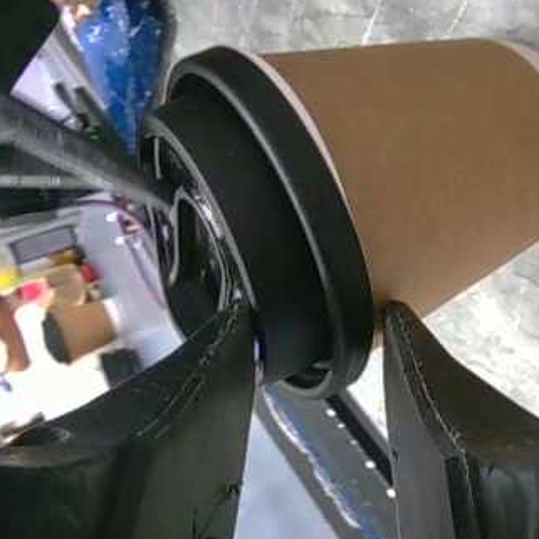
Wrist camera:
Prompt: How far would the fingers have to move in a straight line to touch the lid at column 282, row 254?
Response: 24 mm

